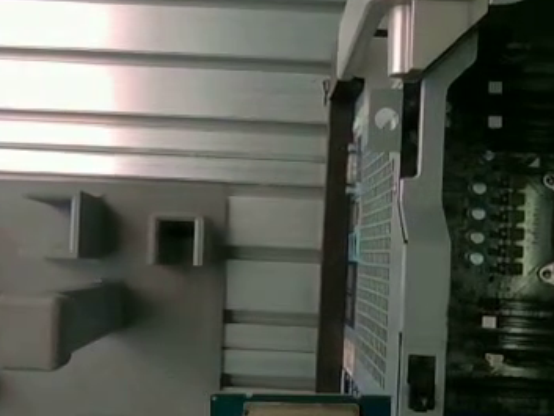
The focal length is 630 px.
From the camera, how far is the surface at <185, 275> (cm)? The depth is 38.2 centimetres.
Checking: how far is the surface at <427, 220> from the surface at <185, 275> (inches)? I get 7.6 inches.
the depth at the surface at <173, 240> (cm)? 37.2 centimetres from the camera.
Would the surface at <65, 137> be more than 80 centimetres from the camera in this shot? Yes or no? no
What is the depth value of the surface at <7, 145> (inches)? It's roughly 15.5 inches from the lens.
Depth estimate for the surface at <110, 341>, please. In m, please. I'd estimate 0.377 metres.
